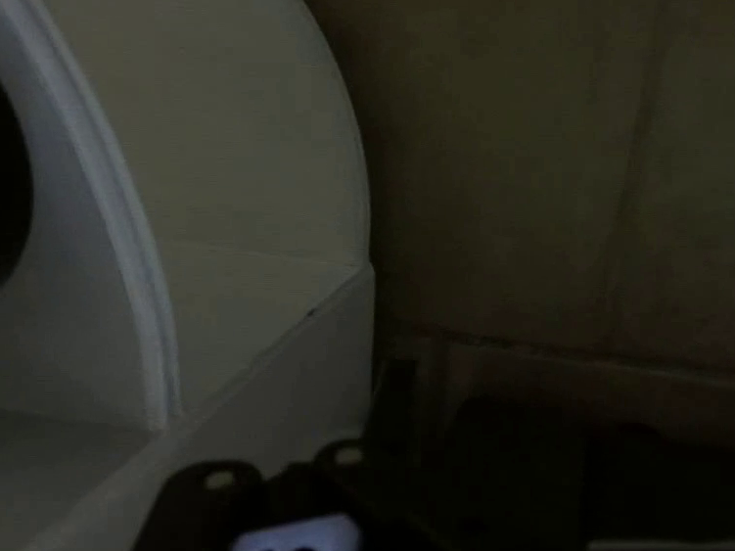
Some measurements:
Comparing the point at (24, 499) with the bottom shelf @ (263, 101), the nearer to the camera is the point at (24, 499).
Relative to the camera, the point at (298, 69) sits at a depth of 0.560 metres.
The depth of the point at (183, 452) is 0.352 metres.
Of the point at (47, 309) and the point at (626, 288), the one nearer the lens is the point at (47, 309).
The point at (105, 399) sits 0.330 metres from the camera.
The point at (116, 501) appears at a camera distance of 0.304 metres.
